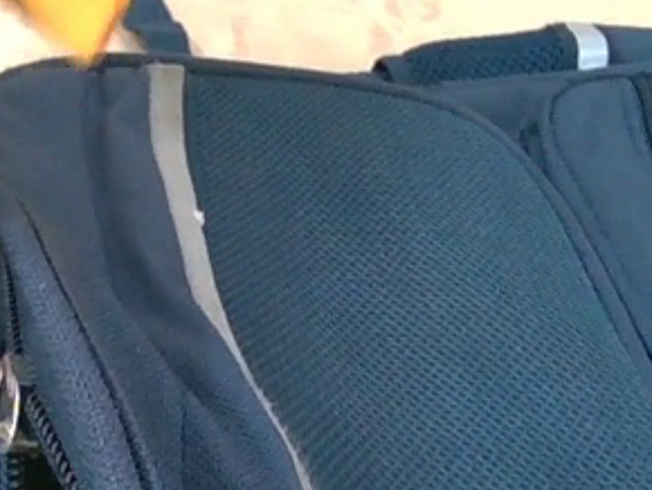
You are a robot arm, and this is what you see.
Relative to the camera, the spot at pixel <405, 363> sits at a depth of 21.3 centimeters.
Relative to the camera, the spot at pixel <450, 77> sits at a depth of 32.6 centimeters.
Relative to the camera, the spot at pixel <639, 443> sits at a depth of 20.8 centimeters.
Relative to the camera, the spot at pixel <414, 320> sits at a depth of 22.2 centimeters.
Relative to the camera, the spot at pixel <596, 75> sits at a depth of 31.6 centimeters.
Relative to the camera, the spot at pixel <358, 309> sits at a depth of 22.1 centimeters.
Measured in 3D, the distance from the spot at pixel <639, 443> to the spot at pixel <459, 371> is 4.2 centimeters.
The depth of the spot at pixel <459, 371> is 21.3 centimeters.
